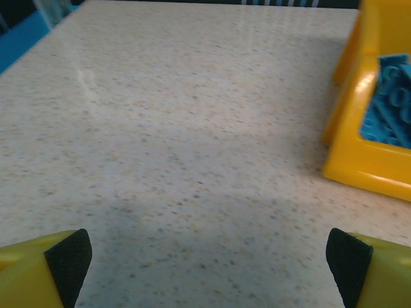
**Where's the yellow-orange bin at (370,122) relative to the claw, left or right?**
right

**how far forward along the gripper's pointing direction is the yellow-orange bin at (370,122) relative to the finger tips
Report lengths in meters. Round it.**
0.11 meters

